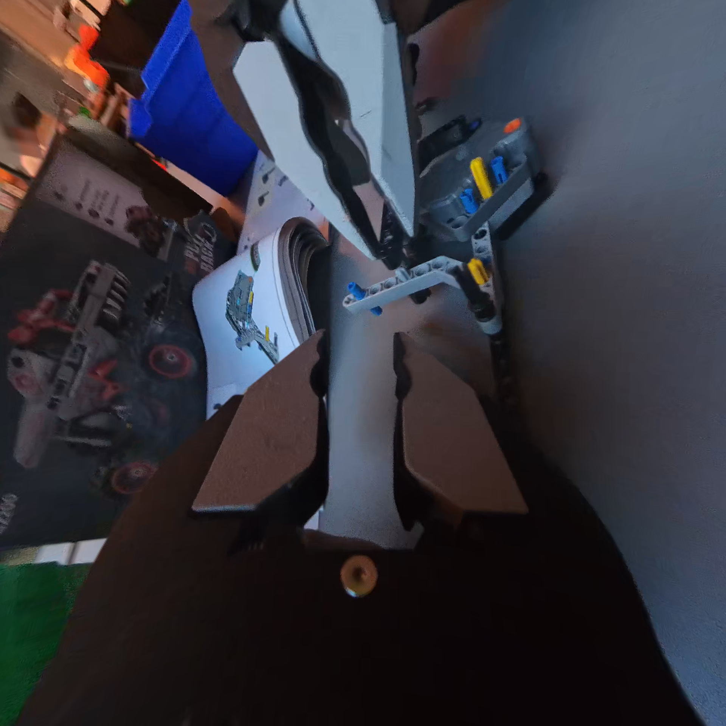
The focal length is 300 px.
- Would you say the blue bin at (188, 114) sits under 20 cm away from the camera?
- No.
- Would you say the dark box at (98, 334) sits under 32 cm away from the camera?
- Yes.
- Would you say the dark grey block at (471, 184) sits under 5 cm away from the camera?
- No.
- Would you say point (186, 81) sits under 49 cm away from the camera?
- Yes.
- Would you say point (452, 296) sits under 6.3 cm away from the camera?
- No.
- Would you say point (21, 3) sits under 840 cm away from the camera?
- Yes.
